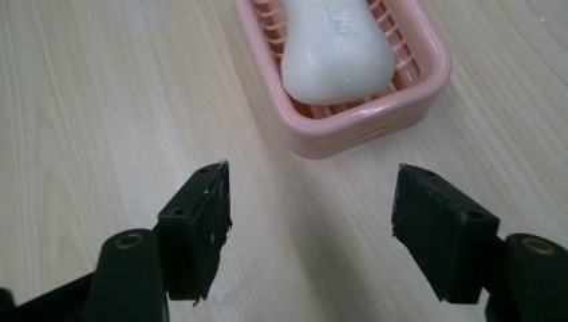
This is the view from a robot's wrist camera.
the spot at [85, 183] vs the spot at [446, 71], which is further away The spot at [85, 183], it's more distant.
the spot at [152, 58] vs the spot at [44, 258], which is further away The spot at [152, 58], it's more distant.
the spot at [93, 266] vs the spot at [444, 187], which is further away The spot at [93, 266], it's more distant.
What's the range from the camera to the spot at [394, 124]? Close to 5.9 in.
